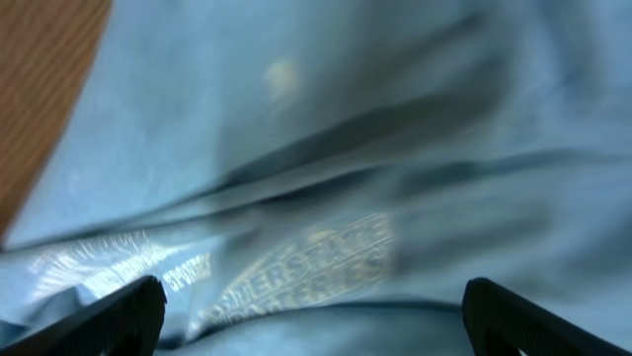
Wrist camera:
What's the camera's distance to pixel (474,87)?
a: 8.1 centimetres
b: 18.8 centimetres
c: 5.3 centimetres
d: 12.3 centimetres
d
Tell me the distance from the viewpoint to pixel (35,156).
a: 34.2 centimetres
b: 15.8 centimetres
b
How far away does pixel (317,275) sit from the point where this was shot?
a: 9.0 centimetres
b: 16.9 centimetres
b
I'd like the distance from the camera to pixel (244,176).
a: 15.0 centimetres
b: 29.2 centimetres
a
